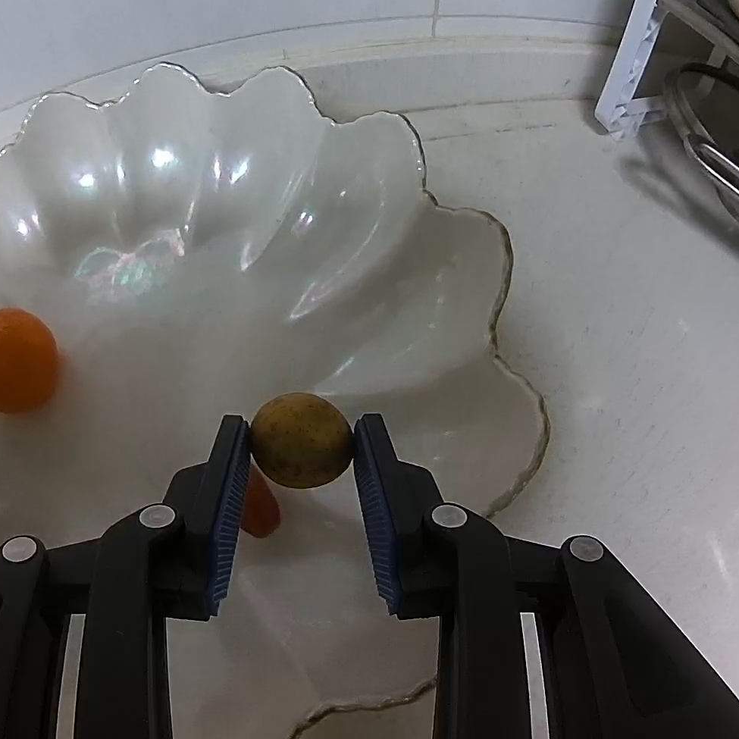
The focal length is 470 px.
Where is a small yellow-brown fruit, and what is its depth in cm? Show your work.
Location: (300, 436)
Edges: (300, 392), (303, 487)
Apparent size = √((303 − 300)² + (487 − 392)²) = 95 px
Physical size ≈ 2.5 cm
Depth = focal length × physical size / apparent size = 470 × 2.5 / 95 = 12.4 cm
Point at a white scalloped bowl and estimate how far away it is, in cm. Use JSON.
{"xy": [211, 255], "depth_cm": 21.6}
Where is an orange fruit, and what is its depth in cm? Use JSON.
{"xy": [10, 354], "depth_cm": 16.1}
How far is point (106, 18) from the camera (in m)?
0.20
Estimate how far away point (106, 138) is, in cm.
21.1
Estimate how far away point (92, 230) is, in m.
0.22
